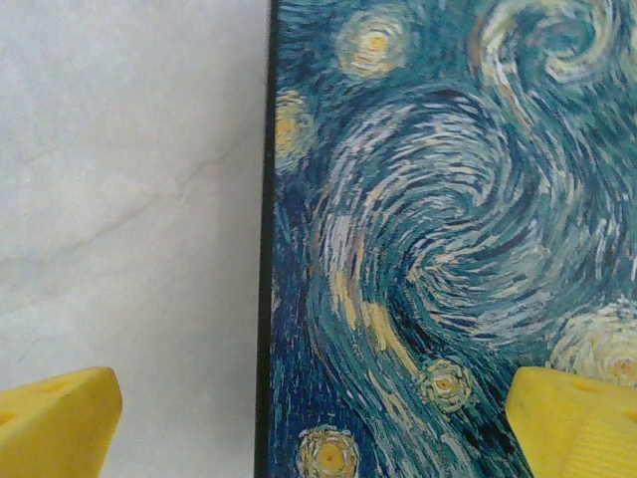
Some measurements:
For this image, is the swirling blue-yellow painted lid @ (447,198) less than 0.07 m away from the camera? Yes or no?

No.

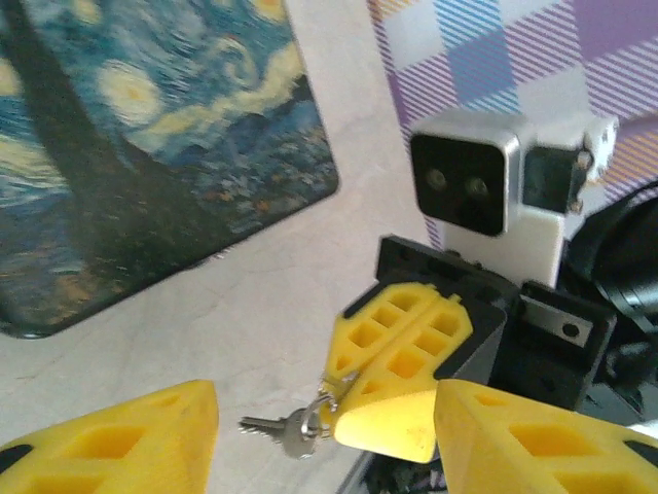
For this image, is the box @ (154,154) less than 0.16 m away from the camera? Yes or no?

No.

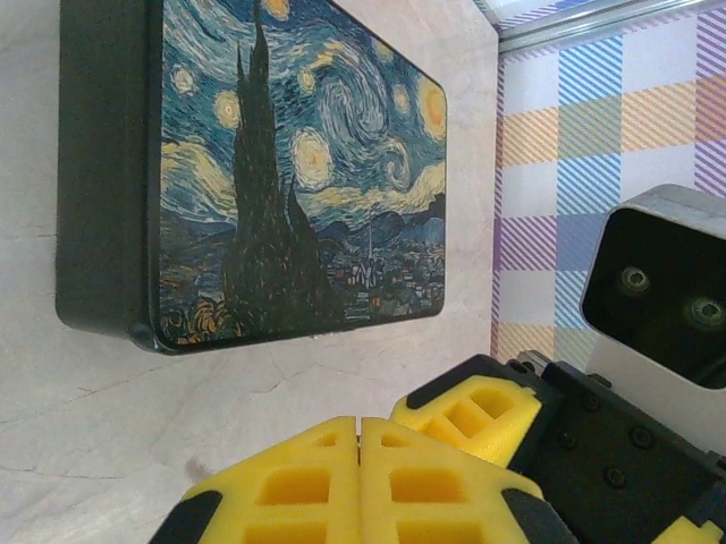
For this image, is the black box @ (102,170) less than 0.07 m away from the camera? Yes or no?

No.

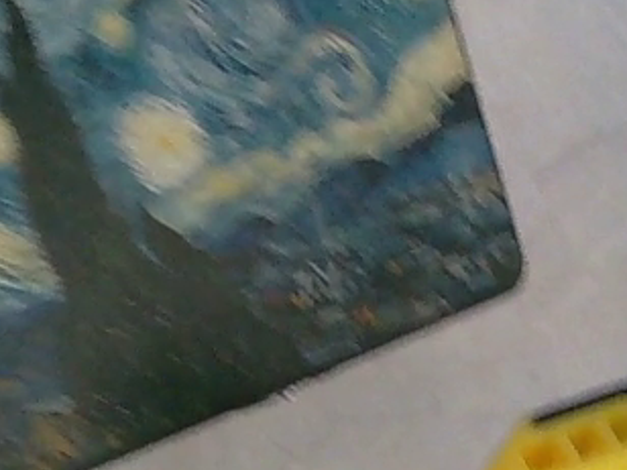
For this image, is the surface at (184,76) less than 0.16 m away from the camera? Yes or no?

No.

